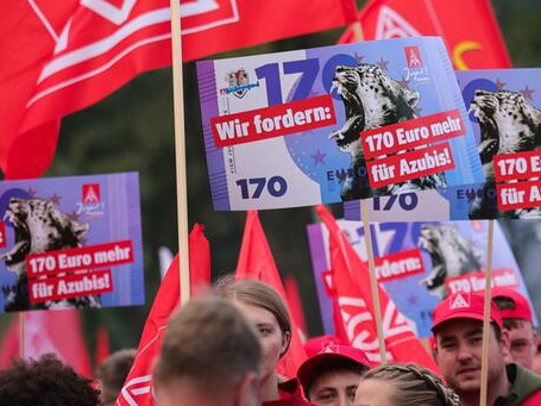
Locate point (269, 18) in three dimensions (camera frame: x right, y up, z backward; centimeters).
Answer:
(-1, 98, -774)

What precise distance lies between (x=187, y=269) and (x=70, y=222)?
2.64m

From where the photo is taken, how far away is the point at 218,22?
775 centimetres

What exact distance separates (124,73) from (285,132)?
1.61m

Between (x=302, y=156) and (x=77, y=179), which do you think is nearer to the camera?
(x=302, y=156)

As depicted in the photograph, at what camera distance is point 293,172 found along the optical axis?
20.7 feet

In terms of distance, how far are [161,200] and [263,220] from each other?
5.66ft

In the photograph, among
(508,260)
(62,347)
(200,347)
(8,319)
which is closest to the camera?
(200,347)

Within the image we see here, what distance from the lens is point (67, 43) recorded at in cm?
786

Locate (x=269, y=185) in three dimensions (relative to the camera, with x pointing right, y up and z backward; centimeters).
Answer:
(-1, 8, -630)

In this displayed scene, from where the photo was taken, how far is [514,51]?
23090 millimetres

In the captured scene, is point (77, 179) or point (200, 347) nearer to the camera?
point (200, 347)

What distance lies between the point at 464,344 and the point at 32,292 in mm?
2499

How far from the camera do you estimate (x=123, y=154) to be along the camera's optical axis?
2335cm

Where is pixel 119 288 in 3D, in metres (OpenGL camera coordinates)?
(-0.81, -0.46, -7.88)

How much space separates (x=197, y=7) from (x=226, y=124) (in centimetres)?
162

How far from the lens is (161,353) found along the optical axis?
3.51 meters

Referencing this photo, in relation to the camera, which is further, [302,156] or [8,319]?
[8,319]

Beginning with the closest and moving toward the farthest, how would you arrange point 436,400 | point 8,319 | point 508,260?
1. point 436,400
2. point 508,260
3. point 8,319

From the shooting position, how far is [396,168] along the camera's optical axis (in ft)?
20.5

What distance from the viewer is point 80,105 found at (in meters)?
7.65

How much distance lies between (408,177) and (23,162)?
262 centimetres

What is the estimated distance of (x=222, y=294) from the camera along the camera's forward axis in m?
5.46
